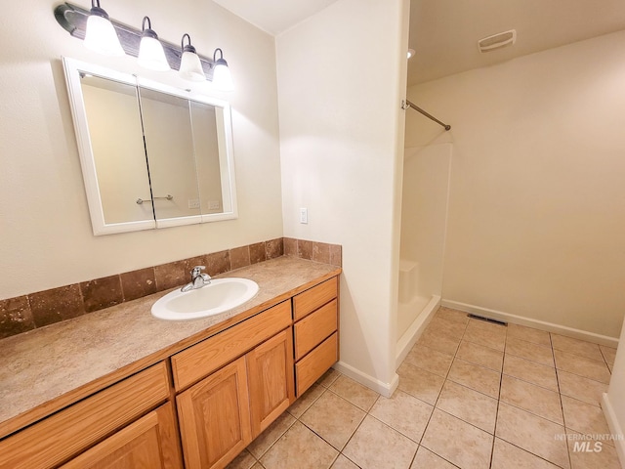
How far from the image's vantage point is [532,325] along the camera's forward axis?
7.46 ft

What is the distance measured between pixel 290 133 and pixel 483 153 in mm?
1829

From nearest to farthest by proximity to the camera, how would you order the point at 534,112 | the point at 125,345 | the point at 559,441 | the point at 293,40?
the point at 125,345 < the point at 559,441 < the point at 293,40 < the point at 534,112

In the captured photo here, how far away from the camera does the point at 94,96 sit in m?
1.07

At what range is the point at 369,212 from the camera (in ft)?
4.84

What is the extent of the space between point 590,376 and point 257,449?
7.31ft

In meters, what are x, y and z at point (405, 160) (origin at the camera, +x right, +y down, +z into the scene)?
(1.04, -0.83, 2.76)

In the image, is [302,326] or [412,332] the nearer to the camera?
[302,326]

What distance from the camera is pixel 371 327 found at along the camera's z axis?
1600 millimetres

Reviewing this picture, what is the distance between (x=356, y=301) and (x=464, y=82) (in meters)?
2.25

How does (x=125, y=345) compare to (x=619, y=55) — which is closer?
(x=125, y=345)

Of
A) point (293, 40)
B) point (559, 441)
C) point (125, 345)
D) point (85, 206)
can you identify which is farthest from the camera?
point (293, 40)

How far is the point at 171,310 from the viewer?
1.19m

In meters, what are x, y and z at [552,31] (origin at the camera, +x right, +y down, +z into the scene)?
(1.67, -1.41, 1.71)

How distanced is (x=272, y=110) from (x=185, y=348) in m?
1.60

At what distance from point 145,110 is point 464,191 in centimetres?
264

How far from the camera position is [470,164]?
2375 mm

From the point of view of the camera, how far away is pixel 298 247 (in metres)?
1.88

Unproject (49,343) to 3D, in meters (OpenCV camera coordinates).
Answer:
(-0.94, 0.39, 0.88)

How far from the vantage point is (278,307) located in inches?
49.1

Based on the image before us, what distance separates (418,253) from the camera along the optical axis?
9.11ft

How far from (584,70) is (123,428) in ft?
11.1

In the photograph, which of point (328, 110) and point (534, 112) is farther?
point (534, 112)
